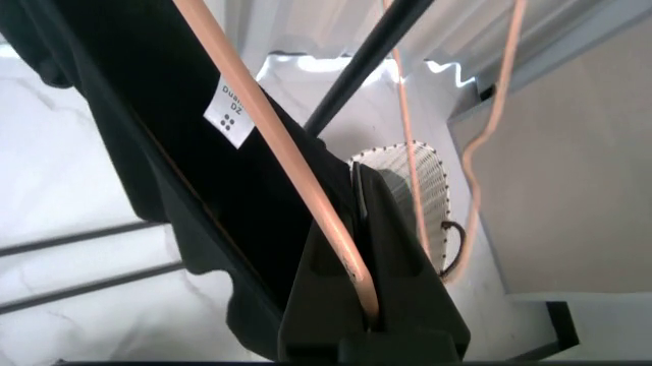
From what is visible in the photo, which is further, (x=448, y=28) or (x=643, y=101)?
(x=448, y=28)

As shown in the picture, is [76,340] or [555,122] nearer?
[76,340]

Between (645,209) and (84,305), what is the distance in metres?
1.599

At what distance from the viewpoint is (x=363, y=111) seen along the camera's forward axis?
134.3 cm

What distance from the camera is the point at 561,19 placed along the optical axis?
116.3cm

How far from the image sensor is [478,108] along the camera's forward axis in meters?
1.354

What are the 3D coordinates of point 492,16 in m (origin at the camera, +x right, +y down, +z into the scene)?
(0.640, -0.630, 1.229)

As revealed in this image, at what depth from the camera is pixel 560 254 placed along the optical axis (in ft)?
3.776

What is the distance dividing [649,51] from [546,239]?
2.113 ft

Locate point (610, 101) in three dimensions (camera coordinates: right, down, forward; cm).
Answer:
(87.6, -25.2, 98.8)

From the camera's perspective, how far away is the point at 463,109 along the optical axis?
154.0cm

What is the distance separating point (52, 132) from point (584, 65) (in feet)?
5.354

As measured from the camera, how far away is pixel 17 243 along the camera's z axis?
2.817ft

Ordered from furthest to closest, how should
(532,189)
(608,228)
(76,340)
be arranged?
(532,189) → (608,228) → (76,340)

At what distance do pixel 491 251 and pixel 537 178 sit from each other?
360 mm

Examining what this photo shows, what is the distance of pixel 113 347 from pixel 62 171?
0.510m

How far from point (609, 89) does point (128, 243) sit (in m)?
1.499

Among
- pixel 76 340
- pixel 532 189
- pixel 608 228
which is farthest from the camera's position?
pixel 532 189

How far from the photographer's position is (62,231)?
89.7 centimetres

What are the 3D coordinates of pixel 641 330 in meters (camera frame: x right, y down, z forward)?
(1.059, 0.489, 1.083)

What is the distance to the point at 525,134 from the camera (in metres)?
1.210

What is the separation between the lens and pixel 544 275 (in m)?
1.209
